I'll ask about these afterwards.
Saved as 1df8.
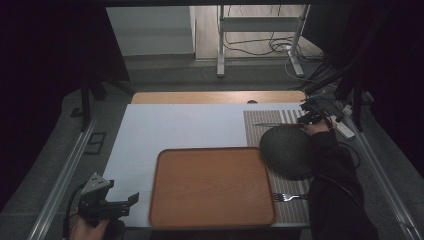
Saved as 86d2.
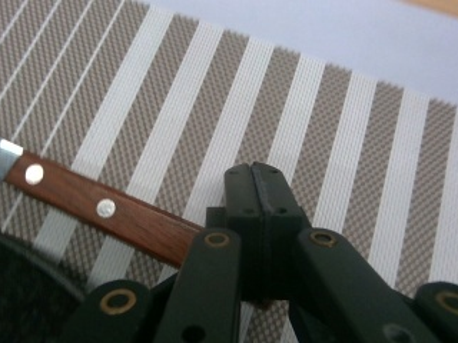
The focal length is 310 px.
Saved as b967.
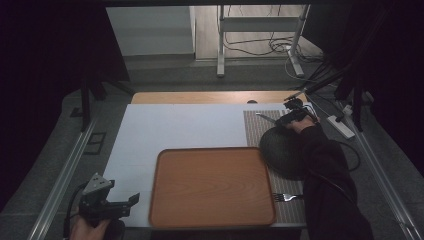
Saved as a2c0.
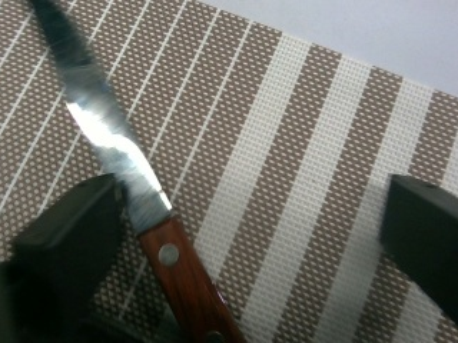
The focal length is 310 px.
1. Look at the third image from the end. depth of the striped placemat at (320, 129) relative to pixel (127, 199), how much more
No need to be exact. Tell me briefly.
Roughly 2 centimeters farther from the camera.
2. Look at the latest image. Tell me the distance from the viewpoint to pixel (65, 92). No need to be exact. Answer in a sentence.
I'd say 11 centimeters.
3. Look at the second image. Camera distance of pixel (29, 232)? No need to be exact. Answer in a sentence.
It's 11 centimeters away.
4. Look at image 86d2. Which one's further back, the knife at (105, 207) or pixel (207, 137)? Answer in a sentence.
I'd go with pixel (207, 137).
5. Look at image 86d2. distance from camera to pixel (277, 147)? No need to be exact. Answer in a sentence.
Pixel (277, 147) sits about 12 centimeters away.
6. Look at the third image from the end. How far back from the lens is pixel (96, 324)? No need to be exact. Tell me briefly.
5 centimeters from the camera.
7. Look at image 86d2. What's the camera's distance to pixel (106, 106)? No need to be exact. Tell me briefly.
Approximately 12 centimeters.
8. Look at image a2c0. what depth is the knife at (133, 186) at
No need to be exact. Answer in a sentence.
I'd say 9 centimeters.
